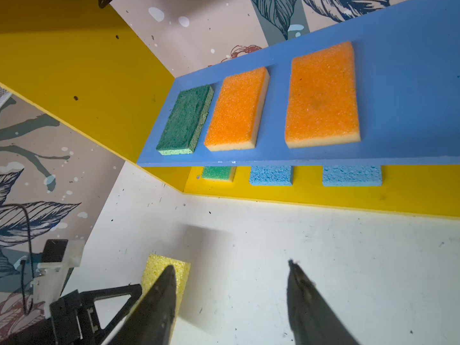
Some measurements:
Does moving the blue board near (447, 49) to where the yellow sponge near (157, 263) is mean moving it farther from the camera or closer to the camera? Farther
To end up at the blue board near (447, 49), should the yellow sponge near (157, 263) be nudged left or right? Right
So the gripper's too far from the blue board near (447, 49) — which way should it move in the image, up or down? Up
For reaching the yellow sponge near (157, 263), does the blue board near (447, 49) go up or down in the picture? Down
